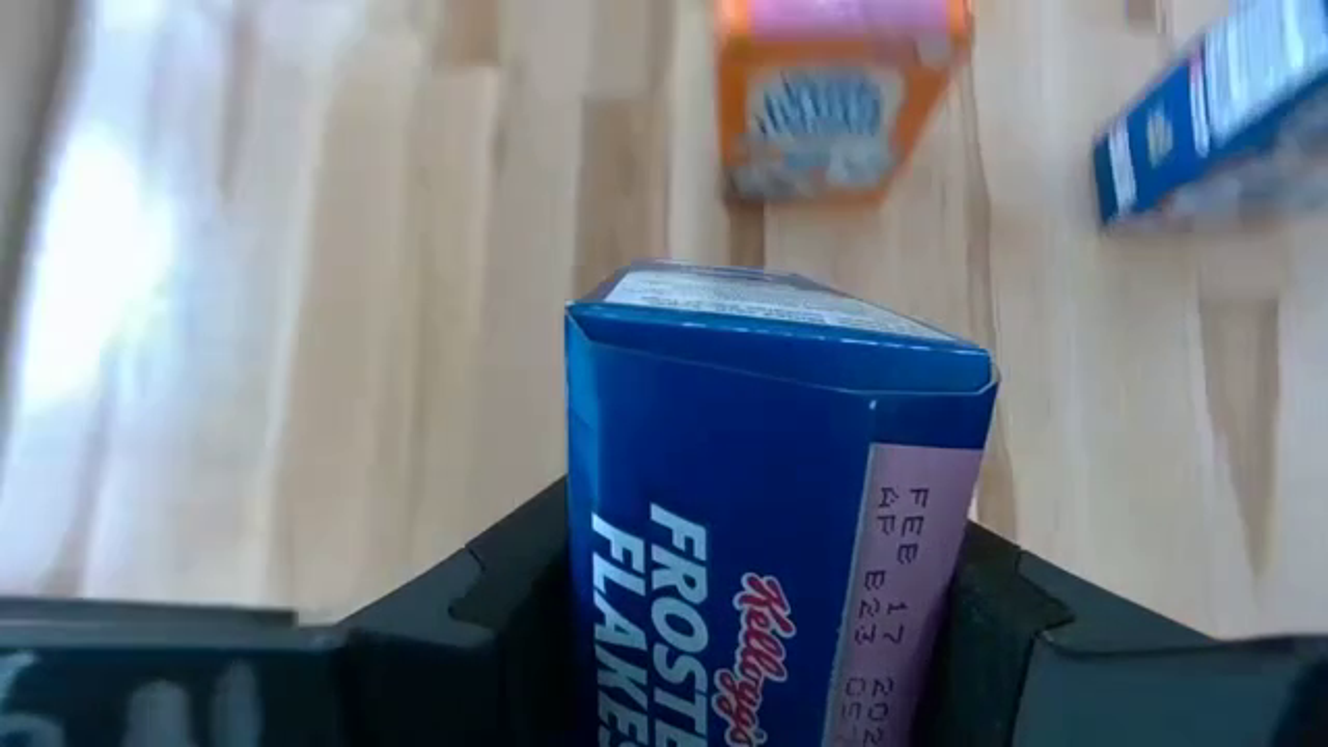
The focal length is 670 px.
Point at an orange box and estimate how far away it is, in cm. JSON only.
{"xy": [837, 65], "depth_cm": 20.2}
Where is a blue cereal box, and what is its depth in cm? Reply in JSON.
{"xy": [781, 411], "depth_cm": 6.3}
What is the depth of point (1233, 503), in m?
0.268
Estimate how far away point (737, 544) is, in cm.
6.6
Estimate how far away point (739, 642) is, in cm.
6.8
